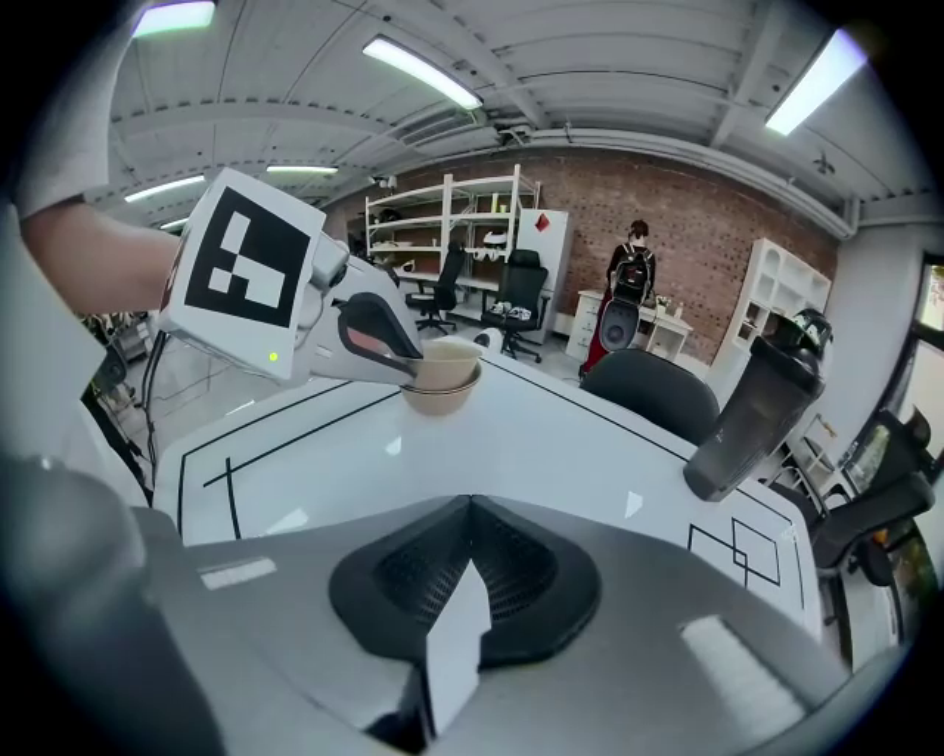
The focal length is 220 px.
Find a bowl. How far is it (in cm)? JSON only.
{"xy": [428, 402], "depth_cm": 24.7}
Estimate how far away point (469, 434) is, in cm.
26.7
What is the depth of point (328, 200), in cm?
426.3
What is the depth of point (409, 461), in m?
0.227
